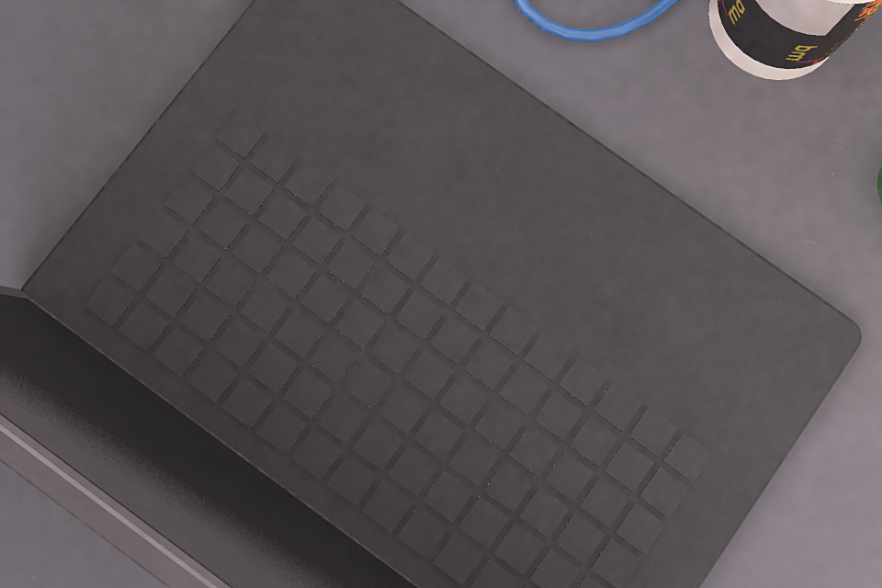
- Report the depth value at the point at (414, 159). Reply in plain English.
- Around 21.2 in.
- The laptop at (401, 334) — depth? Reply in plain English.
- It's roughly 20.6 in from the lens.
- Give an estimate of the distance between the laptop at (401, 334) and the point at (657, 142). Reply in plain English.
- Looks like 6.0 in.
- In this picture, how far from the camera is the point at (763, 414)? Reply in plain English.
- Somewhere near 20.7 in.
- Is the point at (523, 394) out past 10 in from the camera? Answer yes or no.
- Yes
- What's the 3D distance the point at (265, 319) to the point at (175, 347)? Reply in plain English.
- 1.6 in or so.
